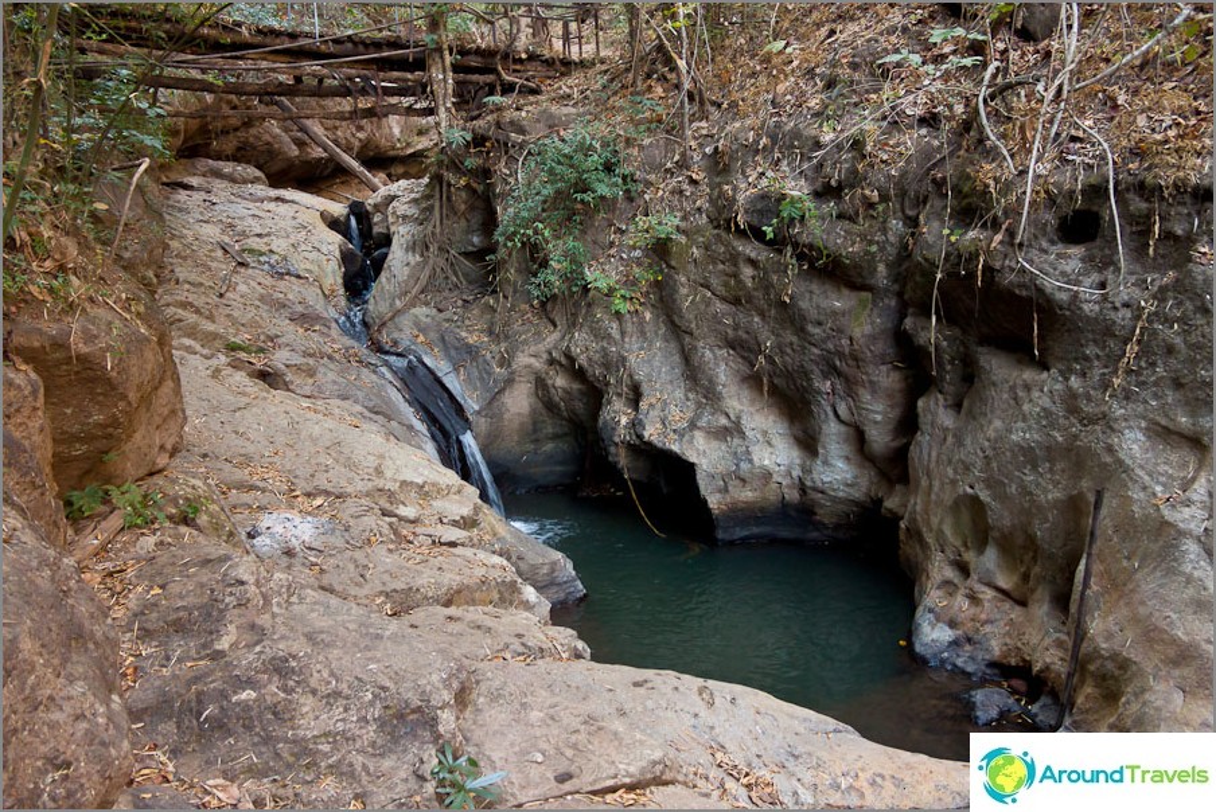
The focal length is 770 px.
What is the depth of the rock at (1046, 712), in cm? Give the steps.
Edges: (1046, 693), (1046, 731)
Real size ≈ 27.4 cm
Size in the image = 731 - 693 = 38 px
Depth = focal length × real size / size in the image = 770 × 27.4 / 38 = 555.2 cm
